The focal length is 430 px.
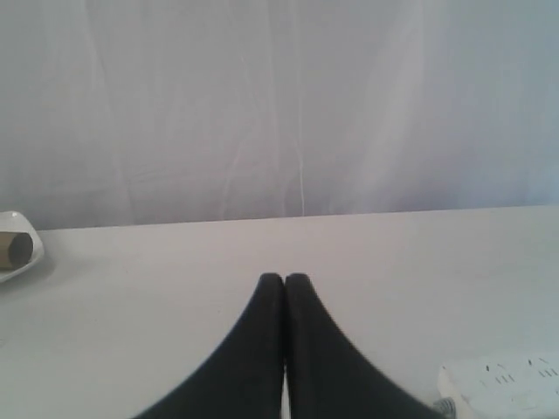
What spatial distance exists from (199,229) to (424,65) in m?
0.47

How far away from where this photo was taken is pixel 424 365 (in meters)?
0.42

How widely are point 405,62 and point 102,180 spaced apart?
0.56 meters

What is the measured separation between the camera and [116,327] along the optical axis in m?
0.48

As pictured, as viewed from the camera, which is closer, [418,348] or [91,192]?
[418,348]

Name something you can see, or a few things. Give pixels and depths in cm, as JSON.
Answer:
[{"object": "power strip", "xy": [507, 381], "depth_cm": 36.4}]

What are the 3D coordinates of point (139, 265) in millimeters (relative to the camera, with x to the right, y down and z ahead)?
(-196, 107, 609)

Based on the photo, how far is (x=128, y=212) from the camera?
30.92 inches

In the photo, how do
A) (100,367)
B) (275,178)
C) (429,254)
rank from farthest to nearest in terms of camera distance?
(275,178), (429,254), (100,367)

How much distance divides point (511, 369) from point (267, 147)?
503 millimetres

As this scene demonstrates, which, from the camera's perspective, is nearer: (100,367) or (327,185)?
(100,367)

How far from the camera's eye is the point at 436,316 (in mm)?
495

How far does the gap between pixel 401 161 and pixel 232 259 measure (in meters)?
0.38

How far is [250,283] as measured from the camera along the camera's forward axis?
562 mm

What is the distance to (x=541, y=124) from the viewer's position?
79.6 cm

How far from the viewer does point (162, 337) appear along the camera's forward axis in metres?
0.46

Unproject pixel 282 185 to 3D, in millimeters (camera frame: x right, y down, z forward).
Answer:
(8, -9, 794)

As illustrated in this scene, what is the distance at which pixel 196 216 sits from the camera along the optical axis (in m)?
0.80
